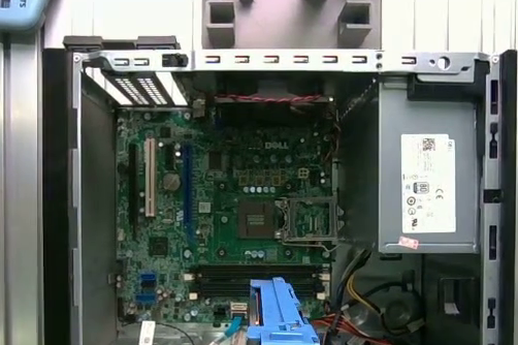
The white printed sticker at 427,154 has a width of 1.6 in.
Between the white printed sticker at 427,154 and the motherboard at 225,206, the distance is 8.7 in.
Measured end to end, the white printed sticker at 427,154 is approximately 3.0 in.
The range from the camera to the white printed sticker at 427,154 is 12.6 in.
The distance from the camera to the motherboard is 18.1 in.
